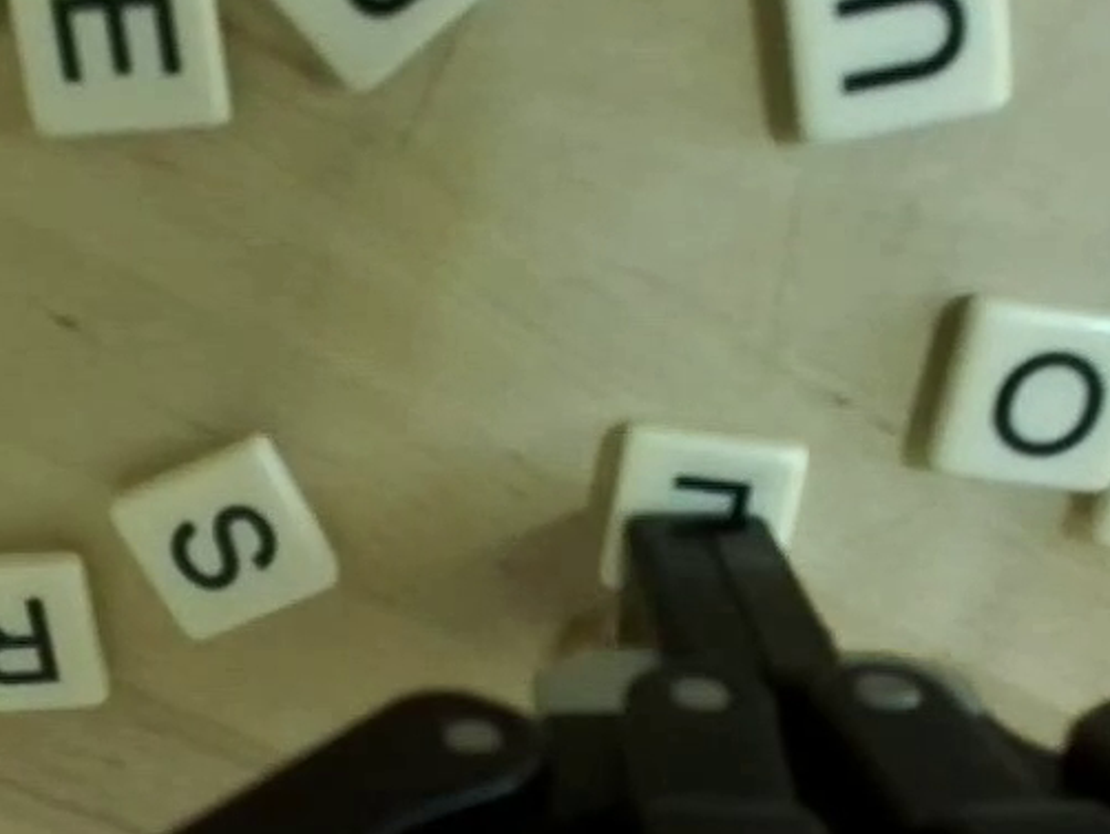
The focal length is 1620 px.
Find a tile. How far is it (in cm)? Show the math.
Location: (222, 534)
Edges: (148, 580), (306, 501)
Apparent span = sqrt((306 - 148)^2 + (580 - 501)^2) = 177 px
Real span ≈ 1.9 cm
Depth = focal length * real span / apparent span = 1620 * 1.9 / 177 = 17.4 cm
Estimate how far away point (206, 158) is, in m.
0.158
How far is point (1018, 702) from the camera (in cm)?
18.1
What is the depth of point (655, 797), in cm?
10.7
